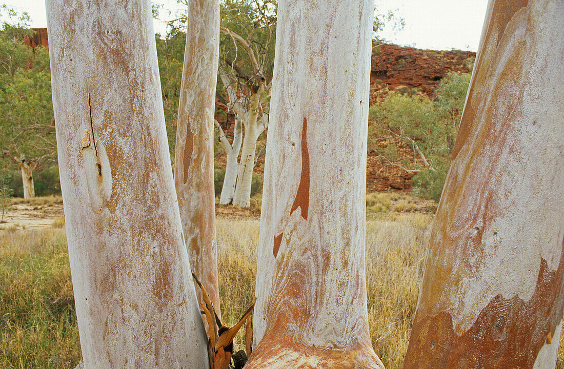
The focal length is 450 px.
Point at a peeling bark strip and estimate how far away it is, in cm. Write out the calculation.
Location: (303, 178)
Edges: (302, 217), (305, 118)
Size in the image = sqrt((305 - 302)^2 + (217 - 118)^2) = 99 px
Real size: about 34.3 cm
Depth = focal length * real size / size in the image = 450 * 34.3 / 99 = 155.9 cm
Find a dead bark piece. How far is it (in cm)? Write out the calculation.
Location: (233, 329)
Edges: (215, 350), (256, 297)
Size in the image = sqrt((256 - 215)^2 + (350 - 297)^2) = 67 px
Real size: about 24.0 cm
Depth = focal length * real size / size in the image = 450 * 24.0 / 67 = 161.2 cm
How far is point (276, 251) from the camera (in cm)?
157.9
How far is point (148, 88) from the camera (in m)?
1.574
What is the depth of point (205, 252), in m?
1.872
